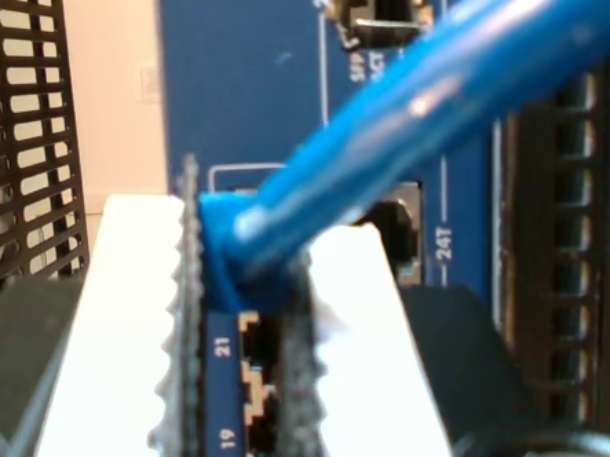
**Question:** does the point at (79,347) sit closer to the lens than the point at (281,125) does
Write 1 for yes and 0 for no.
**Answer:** 1

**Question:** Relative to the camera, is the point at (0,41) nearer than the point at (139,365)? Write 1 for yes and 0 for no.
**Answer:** 0

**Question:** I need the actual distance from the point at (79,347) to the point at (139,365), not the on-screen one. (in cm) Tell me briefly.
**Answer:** The Euclidean distance from the point at (79,347) to the point at (139,365) measures 0.7 cm.

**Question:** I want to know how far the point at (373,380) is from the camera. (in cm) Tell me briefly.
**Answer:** The point at (373,380) appears at a camera distance of 7.7 cm.

